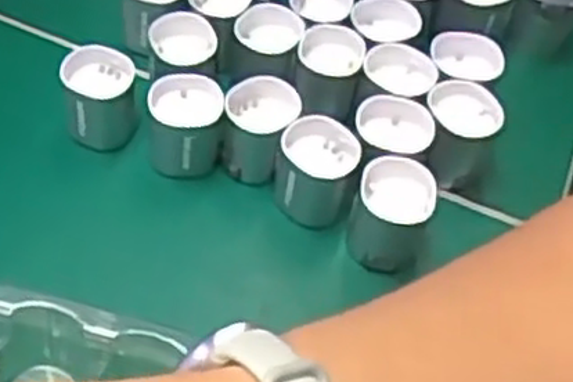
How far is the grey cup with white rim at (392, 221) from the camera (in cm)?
37.0
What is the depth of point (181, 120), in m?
0.385
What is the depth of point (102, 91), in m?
0.397
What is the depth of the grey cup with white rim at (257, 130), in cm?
39.7
